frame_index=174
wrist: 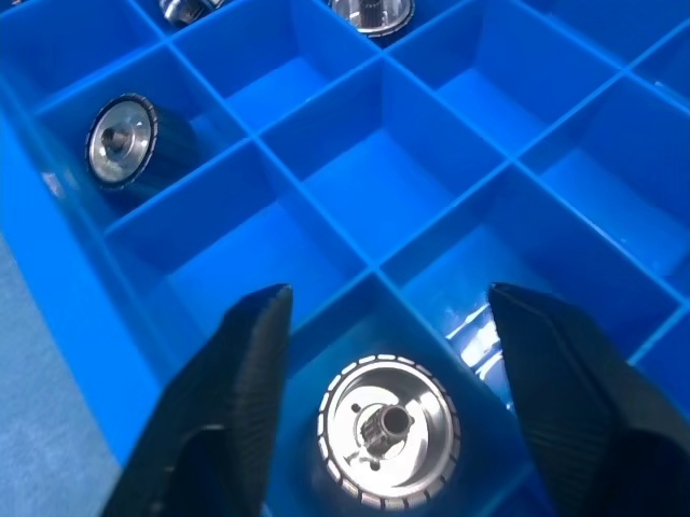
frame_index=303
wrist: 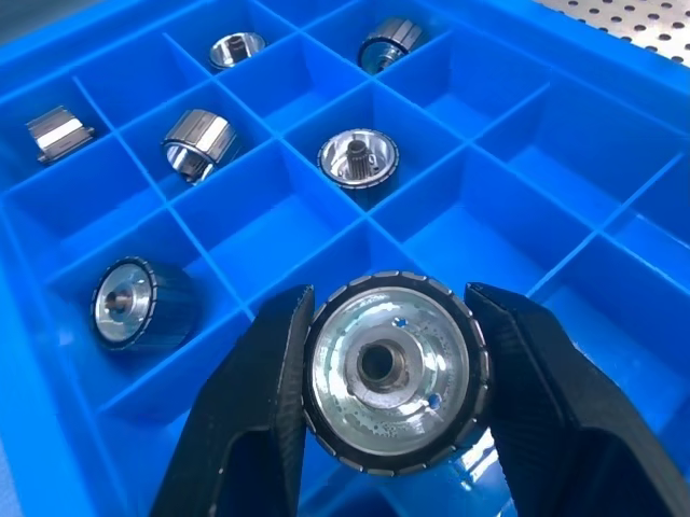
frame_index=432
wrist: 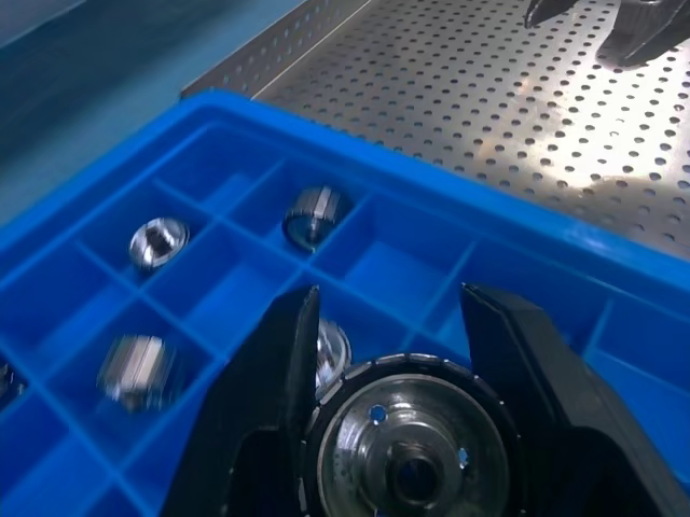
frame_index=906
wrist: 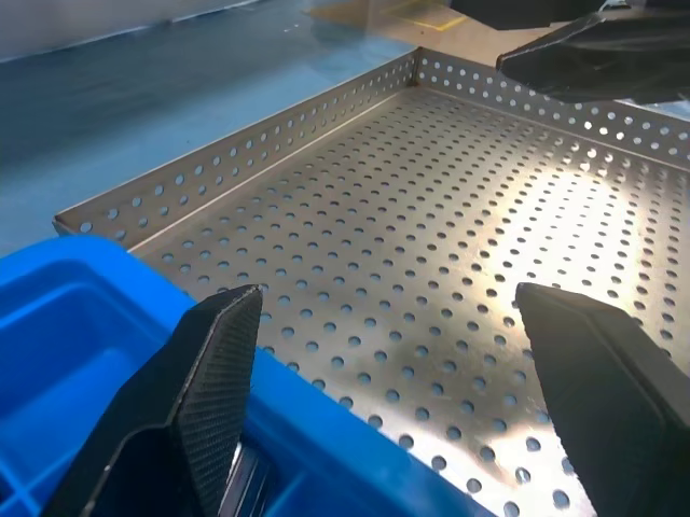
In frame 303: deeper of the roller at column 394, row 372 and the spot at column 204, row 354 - the spot at column 204, row 354
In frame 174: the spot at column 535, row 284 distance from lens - 5.5 inches
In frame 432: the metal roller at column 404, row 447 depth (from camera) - 2.8 inches
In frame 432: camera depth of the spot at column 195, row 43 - 16.7 inches
